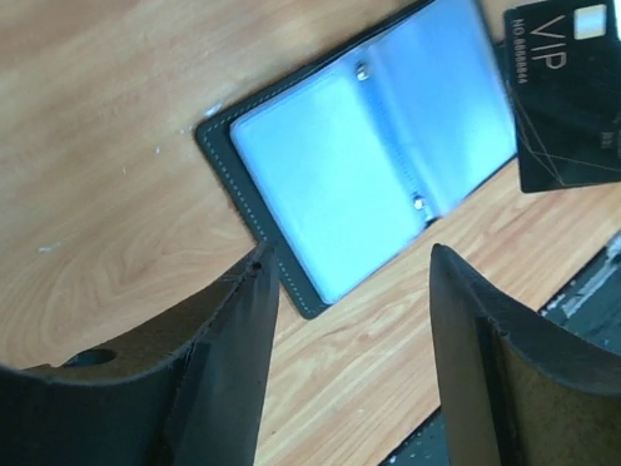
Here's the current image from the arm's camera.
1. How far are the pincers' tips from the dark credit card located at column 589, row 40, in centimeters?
10.1
